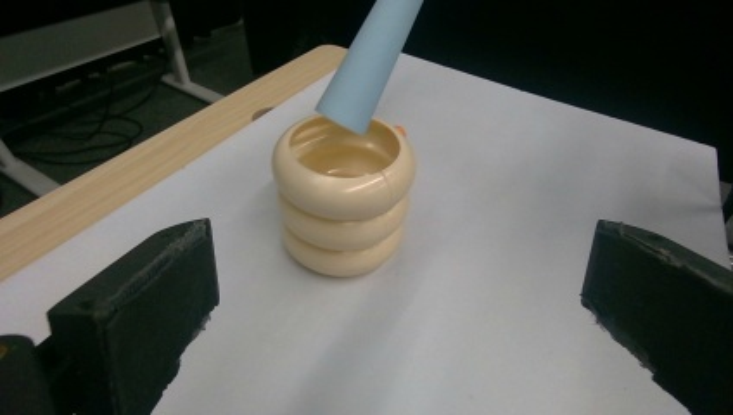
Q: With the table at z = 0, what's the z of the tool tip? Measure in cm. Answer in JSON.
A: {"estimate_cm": 17}
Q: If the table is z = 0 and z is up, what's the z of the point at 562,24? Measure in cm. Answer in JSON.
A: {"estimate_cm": 7}
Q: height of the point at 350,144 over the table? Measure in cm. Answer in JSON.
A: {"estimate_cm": 7}
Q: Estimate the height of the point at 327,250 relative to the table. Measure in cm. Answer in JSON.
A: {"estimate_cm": 3}
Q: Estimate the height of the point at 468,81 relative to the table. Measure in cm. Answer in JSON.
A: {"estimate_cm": 0}
